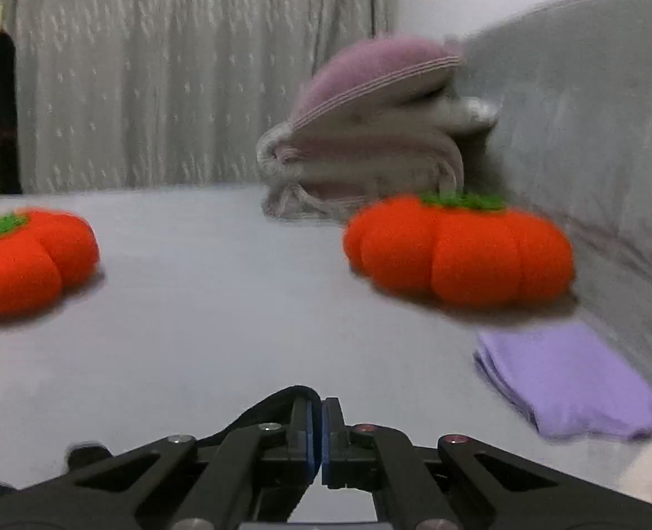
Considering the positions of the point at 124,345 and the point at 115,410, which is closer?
the point at 115,410

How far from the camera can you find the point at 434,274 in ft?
1.825

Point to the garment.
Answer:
[278, 405]

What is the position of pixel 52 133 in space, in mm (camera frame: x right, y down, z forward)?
(-1725, -891, 2148)

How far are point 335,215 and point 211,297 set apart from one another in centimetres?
50.5

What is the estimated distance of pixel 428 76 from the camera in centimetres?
84.9

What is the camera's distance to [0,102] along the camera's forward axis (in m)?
1.825

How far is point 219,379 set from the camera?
40.7cm

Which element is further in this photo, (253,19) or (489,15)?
(253,19)

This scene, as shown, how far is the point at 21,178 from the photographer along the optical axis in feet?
7.203

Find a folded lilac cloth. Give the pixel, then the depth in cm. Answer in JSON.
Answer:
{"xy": [569, 380], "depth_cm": 38.5}

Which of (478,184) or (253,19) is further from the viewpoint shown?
(253,19)

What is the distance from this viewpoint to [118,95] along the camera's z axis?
7.136 ft

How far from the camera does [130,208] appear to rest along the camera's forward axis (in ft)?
3.805

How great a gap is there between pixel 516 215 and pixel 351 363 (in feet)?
1.240

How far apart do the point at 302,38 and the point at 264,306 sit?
2.183 meters

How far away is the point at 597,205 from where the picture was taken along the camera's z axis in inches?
25.22

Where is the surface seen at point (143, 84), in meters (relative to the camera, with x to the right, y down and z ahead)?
(-1.087, -1.126, 2.186)

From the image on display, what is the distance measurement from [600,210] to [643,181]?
4.42 inches
